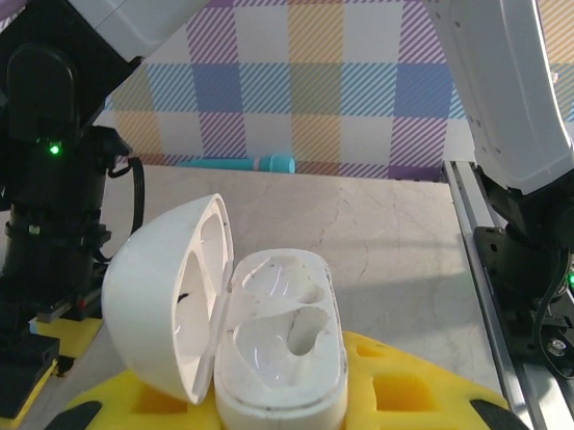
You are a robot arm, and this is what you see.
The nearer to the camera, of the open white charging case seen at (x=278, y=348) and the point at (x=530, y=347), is the open white charging case seen at (x=278, y=348).
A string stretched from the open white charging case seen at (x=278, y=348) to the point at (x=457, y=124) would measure 0.694 meters.
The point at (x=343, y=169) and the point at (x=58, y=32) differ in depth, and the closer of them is the point at (x=58, y=32).
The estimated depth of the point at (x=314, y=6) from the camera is 0.619 meters.
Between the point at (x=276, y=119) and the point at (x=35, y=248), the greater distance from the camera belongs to the point at (x=276, y=119).
